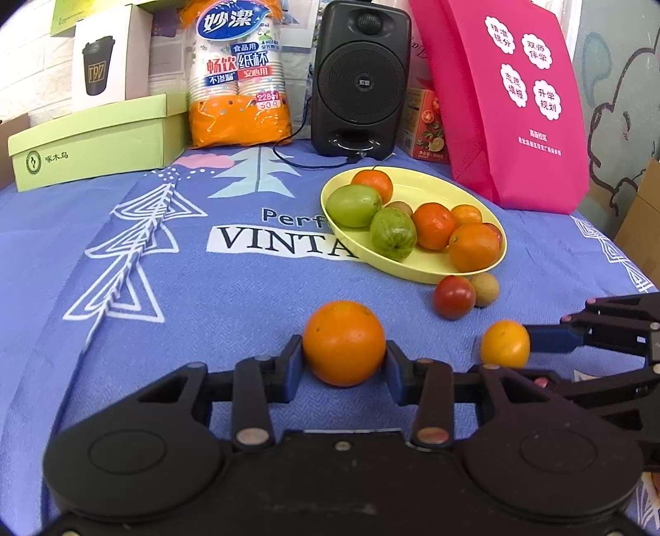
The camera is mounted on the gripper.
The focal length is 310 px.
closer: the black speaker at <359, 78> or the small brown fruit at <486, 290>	The small brown fruit
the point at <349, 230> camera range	26 centimeters
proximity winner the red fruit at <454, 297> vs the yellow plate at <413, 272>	The red fruit
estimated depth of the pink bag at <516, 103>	34 centimeters
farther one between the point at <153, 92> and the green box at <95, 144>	The point at <153, 92>
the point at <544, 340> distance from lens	16 centimeters
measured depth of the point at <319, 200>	30 centimeters
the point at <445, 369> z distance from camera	10 centimeters
